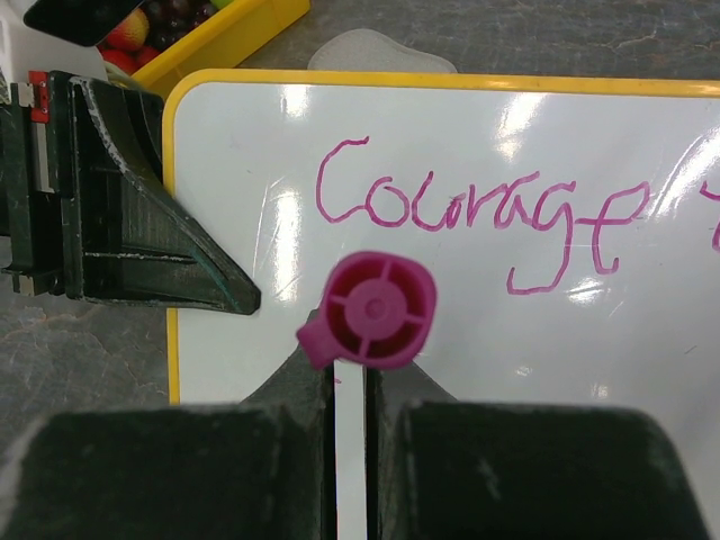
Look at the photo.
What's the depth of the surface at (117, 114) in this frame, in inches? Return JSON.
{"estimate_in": 7.7}
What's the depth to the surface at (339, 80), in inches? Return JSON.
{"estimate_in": 7.3}
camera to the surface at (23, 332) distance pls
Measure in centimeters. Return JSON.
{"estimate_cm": 37.6}
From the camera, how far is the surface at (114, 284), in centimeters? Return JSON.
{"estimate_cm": 21.4}
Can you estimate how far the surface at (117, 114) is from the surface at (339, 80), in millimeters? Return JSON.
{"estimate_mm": 101}
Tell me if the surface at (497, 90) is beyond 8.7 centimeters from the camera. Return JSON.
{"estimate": true}
